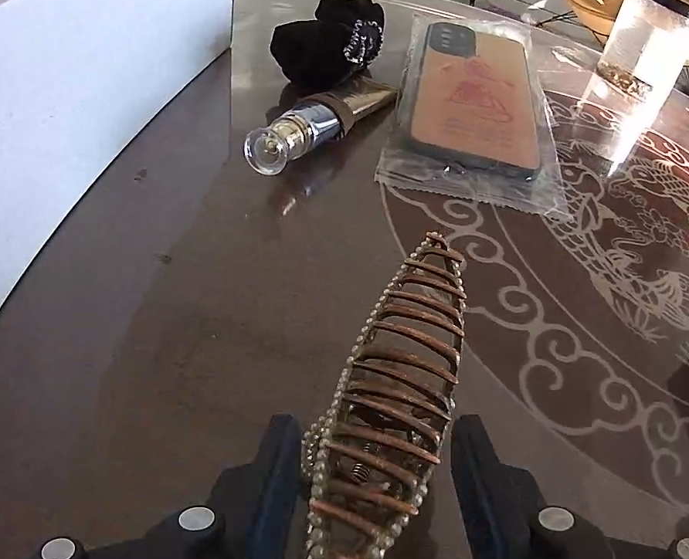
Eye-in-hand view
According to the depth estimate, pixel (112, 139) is 20 centimetres from the camera.
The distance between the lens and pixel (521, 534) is 7 centimetres.
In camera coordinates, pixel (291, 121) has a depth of 20 centimetres.
